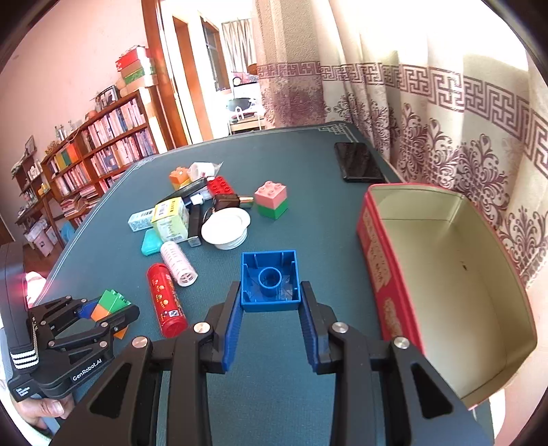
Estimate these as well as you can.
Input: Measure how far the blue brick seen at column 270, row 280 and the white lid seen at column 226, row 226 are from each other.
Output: 0.172 meters.
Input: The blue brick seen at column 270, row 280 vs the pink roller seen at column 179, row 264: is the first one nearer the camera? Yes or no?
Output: Yes.
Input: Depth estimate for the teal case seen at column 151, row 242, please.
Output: 0.286 meters.
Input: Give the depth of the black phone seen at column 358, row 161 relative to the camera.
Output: 0.373 meters.
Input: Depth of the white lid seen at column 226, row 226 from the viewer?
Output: 0.278 meters.
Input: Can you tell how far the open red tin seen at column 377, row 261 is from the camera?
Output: 0.184 meters.
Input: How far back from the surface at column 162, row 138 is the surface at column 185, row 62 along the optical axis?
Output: 0.320 meters.
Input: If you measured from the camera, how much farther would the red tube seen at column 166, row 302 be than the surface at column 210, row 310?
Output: 0.098 meters.
